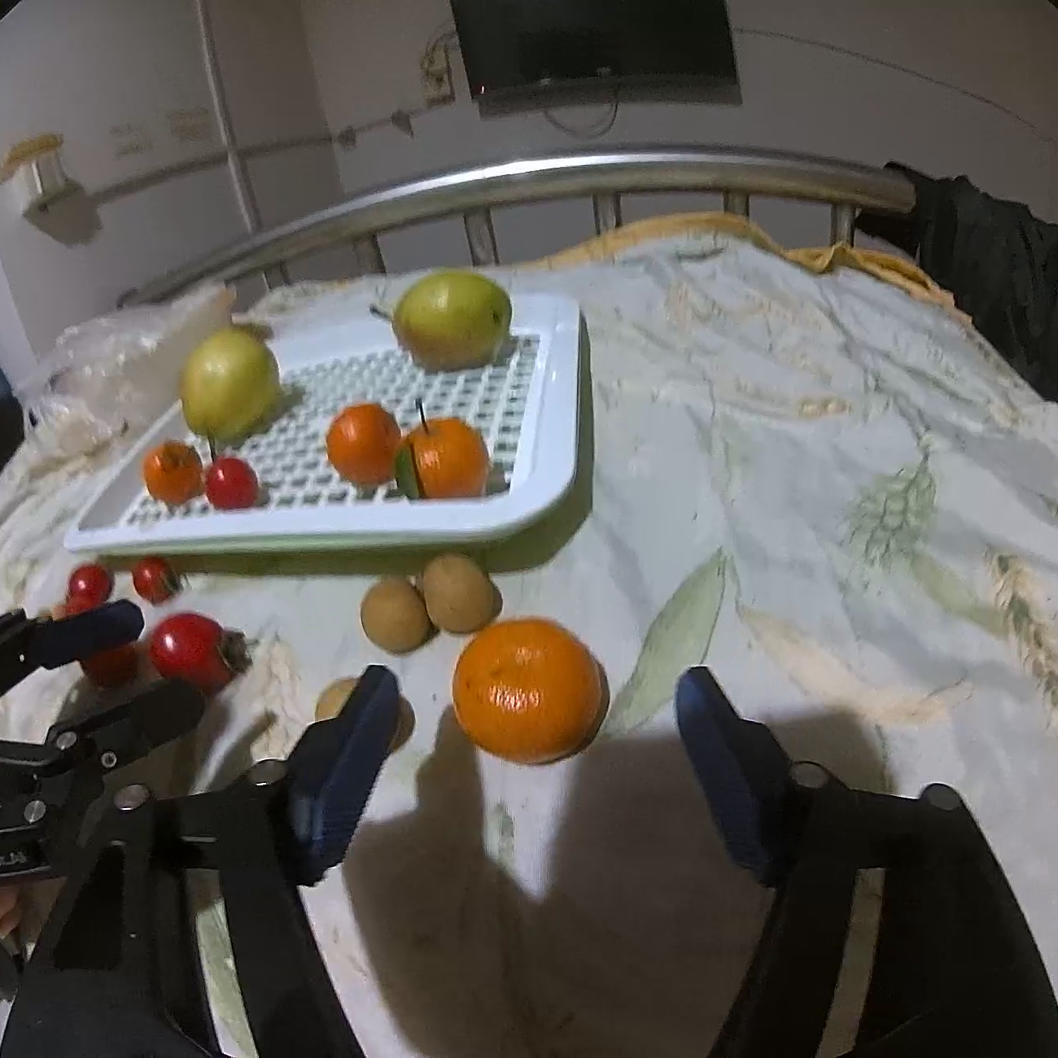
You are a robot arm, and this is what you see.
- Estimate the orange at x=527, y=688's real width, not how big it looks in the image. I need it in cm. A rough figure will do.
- 4 cm.
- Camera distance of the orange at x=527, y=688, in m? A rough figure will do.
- 0.12 m.
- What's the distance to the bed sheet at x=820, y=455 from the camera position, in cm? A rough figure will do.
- 21 cm.
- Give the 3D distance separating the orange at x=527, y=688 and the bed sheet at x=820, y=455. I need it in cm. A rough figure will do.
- 18 cm.
